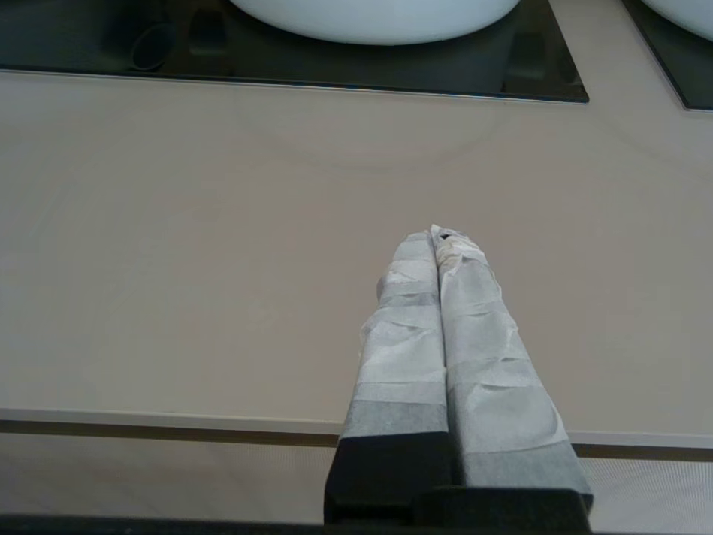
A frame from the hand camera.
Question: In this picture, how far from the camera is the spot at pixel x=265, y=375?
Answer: 22.3 centimetres.

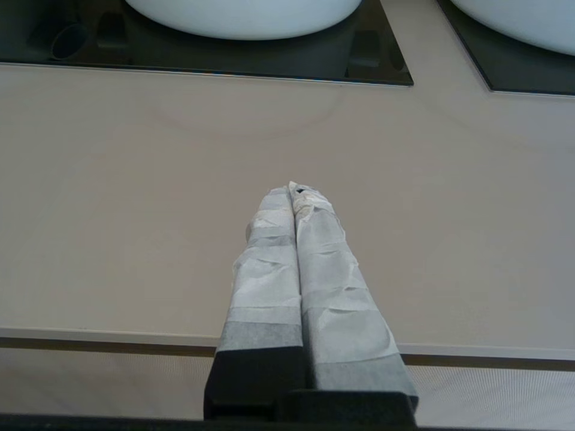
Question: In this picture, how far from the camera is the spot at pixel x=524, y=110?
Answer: 35.6 centimetres.

